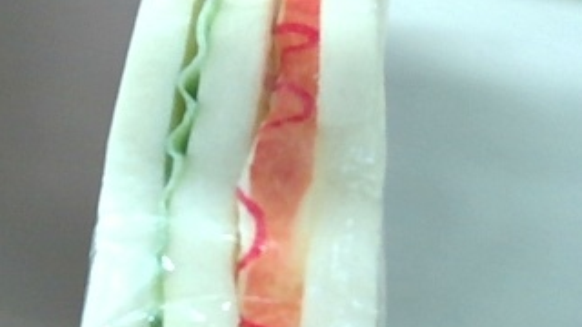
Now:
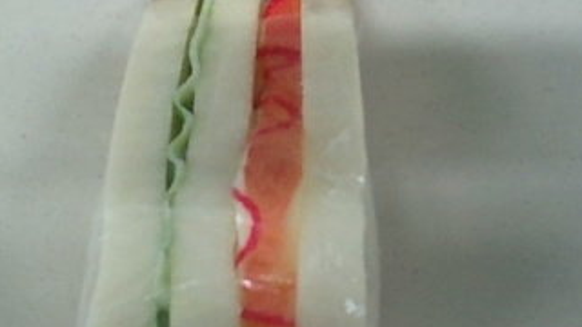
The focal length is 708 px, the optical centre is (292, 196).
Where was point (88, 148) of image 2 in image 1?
out of view
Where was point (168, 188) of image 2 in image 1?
moved
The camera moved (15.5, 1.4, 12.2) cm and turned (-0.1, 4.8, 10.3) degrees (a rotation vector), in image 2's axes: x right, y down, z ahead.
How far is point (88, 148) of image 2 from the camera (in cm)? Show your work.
Same point in image 1: out of view, so can't triangulate
Depth ≈ 17.7 cm
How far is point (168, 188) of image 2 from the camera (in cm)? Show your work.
Same point in image 1: it moved, so can't triangulate
Depth ≈ 12.4 cm
